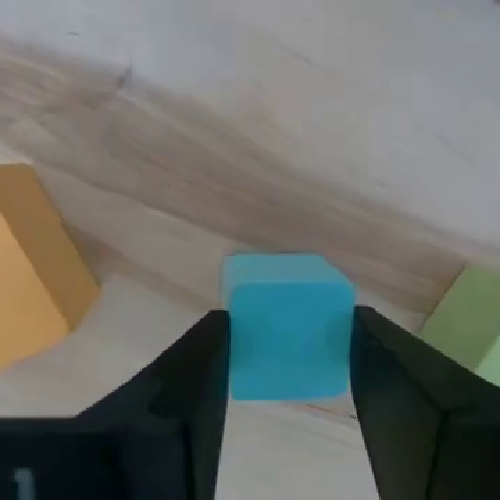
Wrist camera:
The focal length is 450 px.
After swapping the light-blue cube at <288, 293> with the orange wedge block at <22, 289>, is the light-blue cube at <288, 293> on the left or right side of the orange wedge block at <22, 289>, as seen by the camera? left
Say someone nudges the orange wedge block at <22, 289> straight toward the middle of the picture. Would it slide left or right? right
